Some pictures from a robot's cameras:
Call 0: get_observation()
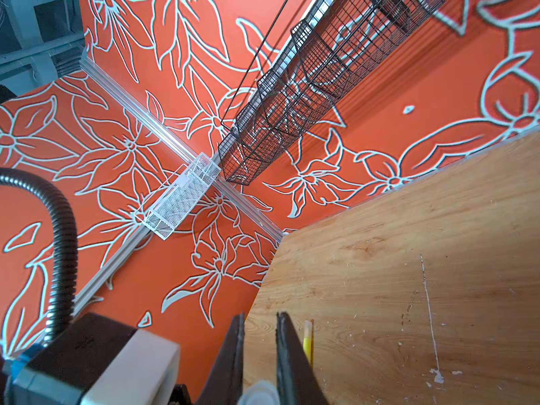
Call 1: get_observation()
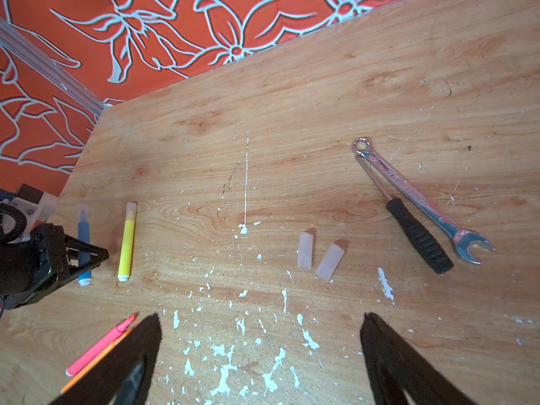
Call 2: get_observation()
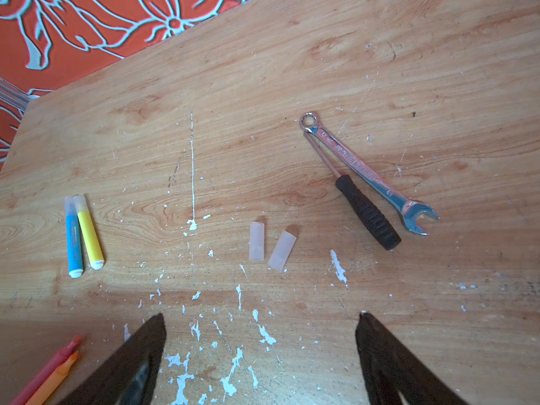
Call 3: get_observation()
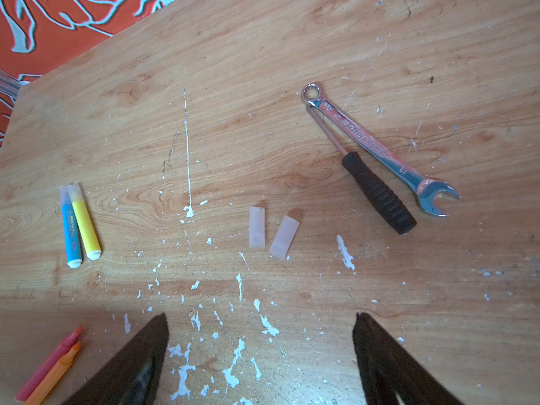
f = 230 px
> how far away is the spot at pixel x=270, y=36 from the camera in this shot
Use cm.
approximately 28.2 centimeters
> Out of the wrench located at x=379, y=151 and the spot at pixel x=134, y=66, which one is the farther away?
the spot at pixel x=134, y=66
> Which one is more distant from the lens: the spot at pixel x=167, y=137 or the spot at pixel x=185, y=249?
the spot at pixel x=167, y=137
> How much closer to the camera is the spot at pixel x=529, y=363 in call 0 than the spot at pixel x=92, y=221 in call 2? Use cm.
10.9 centimeters
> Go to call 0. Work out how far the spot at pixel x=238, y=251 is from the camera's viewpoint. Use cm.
approximately 86.3 centimeters
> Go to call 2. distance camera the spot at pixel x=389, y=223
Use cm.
approximately 19.4 centimeters
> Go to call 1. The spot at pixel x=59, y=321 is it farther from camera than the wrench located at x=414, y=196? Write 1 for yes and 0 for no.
1
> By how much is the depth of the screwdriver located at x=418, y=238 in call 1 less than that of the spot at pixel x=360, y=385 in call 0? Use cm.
13.0 centimeters
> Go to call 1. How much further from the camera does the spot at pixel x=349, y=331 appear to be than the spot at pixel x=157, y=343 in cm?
approximately 12.9 centimeters
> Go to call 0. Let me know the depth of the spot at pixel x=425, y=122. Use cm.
approximately 47.2 centimeters
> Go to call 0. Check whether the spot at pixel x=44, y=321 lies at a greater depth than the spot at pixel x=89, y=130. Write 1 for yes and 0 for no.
0
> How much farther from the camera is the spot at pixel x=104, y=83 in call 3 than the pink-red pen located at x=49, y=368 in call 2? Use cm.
13.2 centimeters
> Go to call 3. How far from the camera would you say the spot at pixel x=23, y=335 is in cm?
approximately 32.1 centimeters
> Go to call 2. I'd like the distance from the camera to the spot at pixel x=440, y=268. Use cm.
approximately 18.9 centimeters
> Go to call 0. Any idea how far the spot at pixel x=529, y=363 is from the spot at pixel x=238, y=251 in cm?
approximately 73.0 centimeters
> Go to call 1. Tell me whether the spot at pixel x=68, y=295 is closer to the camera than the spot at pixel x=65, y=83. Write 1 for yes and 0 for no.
1
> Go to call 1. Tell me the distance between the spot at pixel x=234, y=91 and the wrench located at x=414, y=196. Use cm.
approximately 36.2 centimeters
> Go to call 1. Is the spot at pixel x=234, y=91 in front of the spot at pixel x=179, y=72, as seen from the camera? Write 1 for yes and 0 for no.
1
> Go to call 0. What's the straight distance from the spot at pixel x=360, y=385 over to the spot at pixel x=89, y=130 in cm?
approximately 93.9 centimeters
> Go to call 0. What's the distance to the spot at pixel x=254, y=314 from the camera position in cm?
approximately 71.8 centimeters
